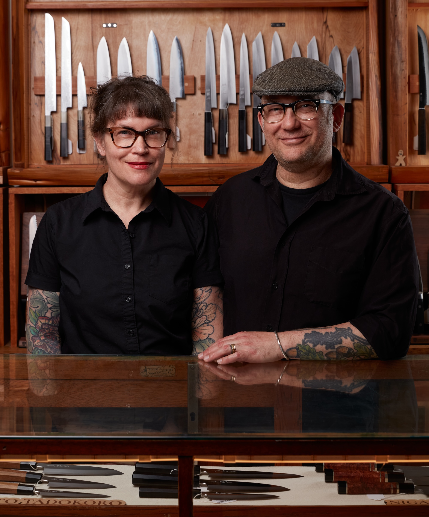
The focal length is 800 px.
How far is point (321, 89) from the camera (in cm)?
177.5
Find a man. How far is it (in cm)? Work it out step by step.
Location: (310, 237)
Edges: (290, 59), (325, 357)
Size in the image = sqrt((325 - 290)**2 + (357 - 59)**2) = 300 px
Physical size ~ 67.9 cm
Distance from the camera = focal length * physical size / size in the image = 800 * 67.9 / 300 = 181.1 cm
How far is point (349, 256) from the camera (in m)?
1.776
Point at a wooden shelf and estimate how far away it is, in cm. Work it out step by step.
Location: (165, 176)
Edges: (7, 173), (387, 171)
Size in the image = sqrt((387 - 7)**2 + (173 - 171)**2) = 380 px
Physical size ~ 114.7 cm
Distance from the camera = focal length * physical size / size in the image = 800 * 114.7 / 380 = 241.5 cm
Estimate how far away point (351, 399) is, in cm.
128.9
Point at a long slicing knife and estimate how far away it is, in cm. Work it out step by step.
Location: (49, 84)
Edges: (48, 160), (49, 14)
Size in the image = sqrt((49 - 48)**2 + (160 - 14)**2) = 146 px
Physical size ~ 46.1 cm
Distance from the camera = focal length * physical size / size in the image = 800 * 46.1 / 146 = 252.6 cm
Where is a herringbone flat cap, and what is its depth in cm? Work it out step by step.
Location: (298, 79)
Edges: (254, 80), (340, 78)
Size in the image = sqrt((340 - 254)**2 + (80 - 78)**2) = 86 px
Physical size ~ 19.2 cm
Distance from the camera = focal length * physical size / size in the image = 800 * 19.2 / 86 = 178.6 cm
